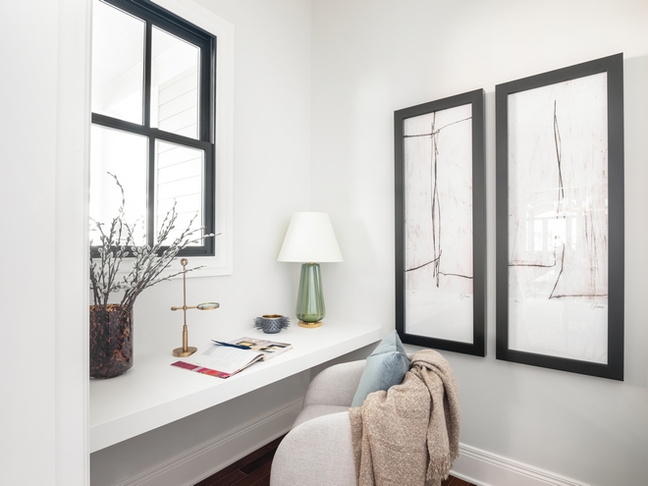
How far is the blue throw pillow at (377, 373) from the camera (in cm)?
135.5
